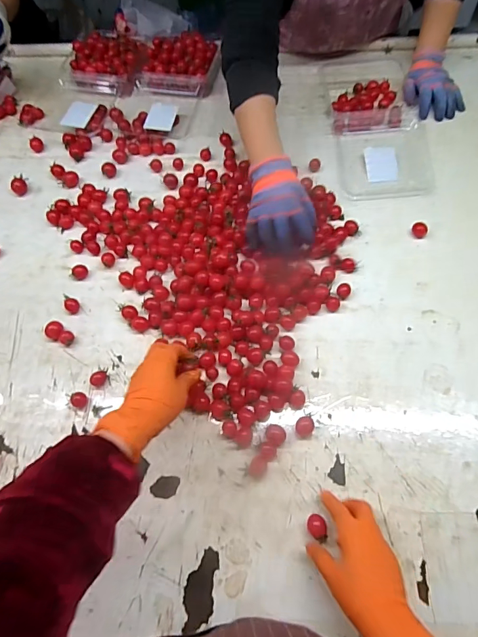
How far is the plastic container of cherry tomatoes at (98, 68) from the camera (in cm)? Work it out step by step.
Opposite edges: (69, 63), (145, 63)
Actual span: about 17.2 cm
Apparent span = 145 - 69 = 76 px
Focal length: about 410 px
Depth = focal length * actual span / apparent span = 410 * 17.2 / 76 = 92.8 cm
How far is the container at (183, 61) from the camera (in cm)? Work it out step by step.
Opposite edges: (142, 67), (219, 67)
Actual span: about 17.1 cm
Apparent span = 219 - 142 = 77 px
Depth = focal length * actual span / apparent span = 410 * 17.1 / 77 = 91.1 cm
